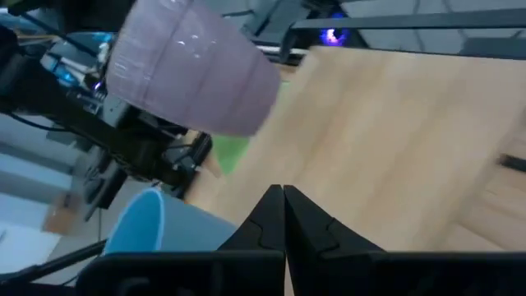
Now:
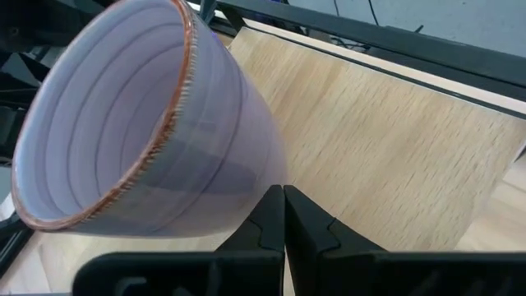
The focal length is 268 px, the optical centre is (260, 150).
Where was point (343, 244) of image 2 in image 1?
on the gripper
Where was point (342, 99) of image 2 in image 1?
[395, 79]
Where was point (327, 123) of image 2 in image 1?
[384, 99]
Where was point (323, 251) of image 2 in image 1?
on the gripper
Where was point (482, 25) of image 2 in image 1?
out of view
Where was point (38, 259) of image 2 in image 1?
hidden
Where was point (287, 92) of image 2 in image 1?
[351, 83]
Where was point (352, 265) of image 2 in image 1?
on the gripper
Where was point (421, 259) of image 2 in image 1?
on the gripper
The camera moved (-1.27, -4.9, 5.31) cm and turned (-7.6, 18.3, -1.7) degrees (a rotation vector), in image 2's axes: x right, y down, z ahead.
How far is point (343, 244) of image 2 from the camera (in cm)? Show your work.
In image 1: it moves with the camera, so can't triangulate
Estimated depth ~ 6.2 cm
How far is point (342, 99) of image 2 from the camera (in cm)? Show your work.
In image 1: (395, 79)
Lens distortion: small
Corrected for the turn = (395, 79) rotated by (7.6, -18.3, 1.7) degrees = (305, 51)
Disparity in y = 51 - 99 = -48 px
Pixels from centre = 51 - 150 = -99 px
Depth = (focal length * move down - pixels from centre * move ahead) / disparity = (268 * (-4.9) - (-99) * 5.31) / (-48) = (-1313.2 - (-525.69)) / (-48) = -787.51 / (-48) = 16.4 cm
